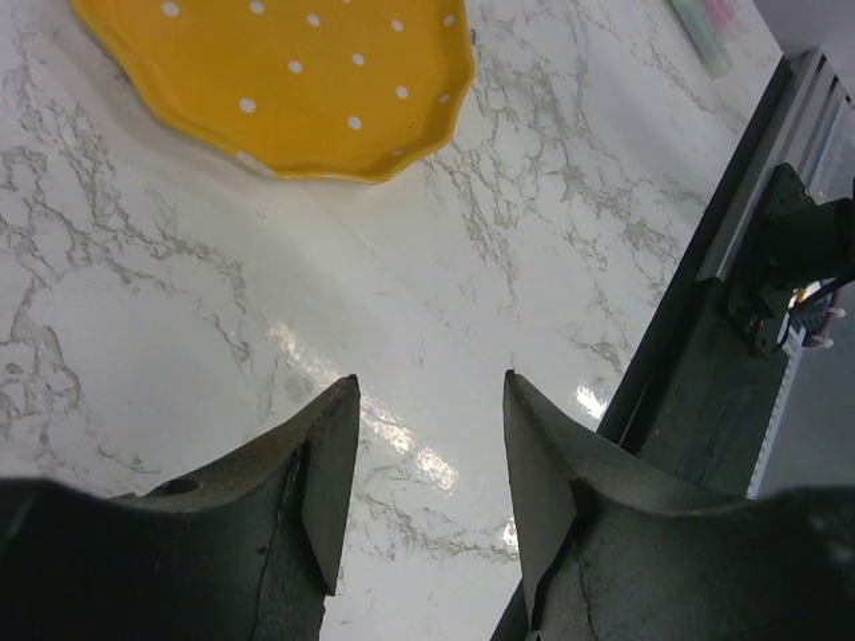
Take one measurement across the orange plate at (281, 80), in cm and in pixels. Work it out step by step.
Physical span ~ 16.4 cm
Edges: (138, 92), (468, 92)
Span in the image = 468 - 138 = 330 px
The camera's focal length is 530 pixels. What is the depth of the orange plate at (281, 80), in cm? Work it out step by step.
Distance = focal length * physical span / span in the image = 530 * 16.4 / 330 = 26.3 cm
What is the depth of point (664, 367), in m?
0.387
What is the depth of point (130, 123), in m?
0.227
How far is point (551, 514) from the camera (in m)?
0.088
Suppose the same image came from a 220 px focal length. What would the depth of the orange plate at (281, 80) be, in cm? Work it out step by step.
Distance = focal length * physical span / span in the image = 220 * 16.4 / 330 = 10.9 cm
